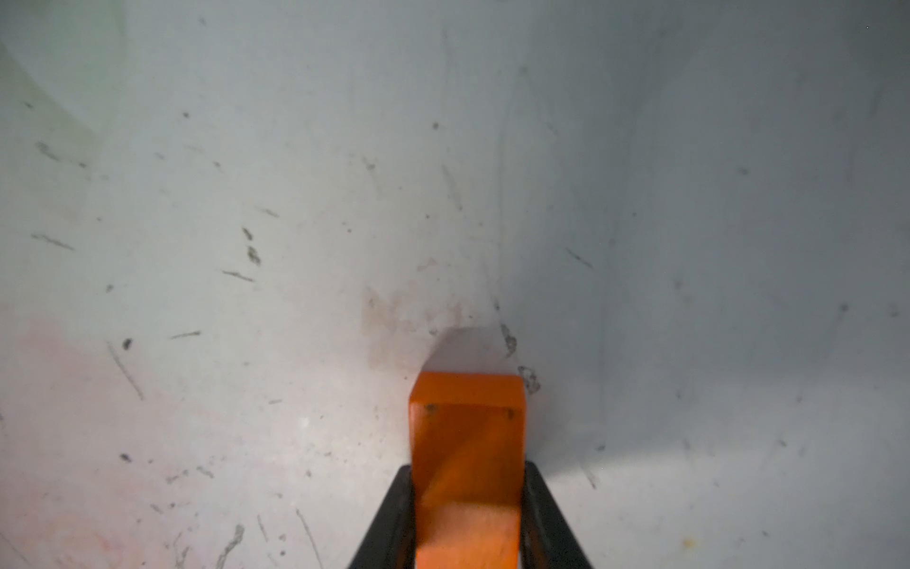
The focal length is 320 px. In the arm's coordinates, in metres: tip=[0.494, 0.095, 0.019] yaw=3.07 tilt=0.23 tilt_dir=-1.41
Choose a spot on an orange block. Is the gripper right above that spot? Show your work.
Orange block: at (466, 411)
Where the gripper would land: (461, 477)
Offset right in the picture ≈ 0.002 m
Offset up in the picture ≈ 0.029 m
Picture right, in the arm's axes = (cos(yaw), sin(yaw)) = (cos(3.07), sin(3.07)) = (-0.997, 0.072)
Picture up, in the arm's axes = (-sin(yaw), cos(yaw)) = (-0.072, -0.997)
Move = offset right × picture right + offset up × picture up = 0.002 × (-0.997, 0.072) + 0.029 × (-0.072, -0.997) = (-0.004, -0.029) m
New position = tip + move = (0.494, 0.095) + (-0.004, -0.029) = (0.490, 0.066) m
Distance to move = √((-0.004)² + (-0.029)²) = 0.029 m
Lined up (within 0.02 m)? 0.029 ≥ 0.02, so no
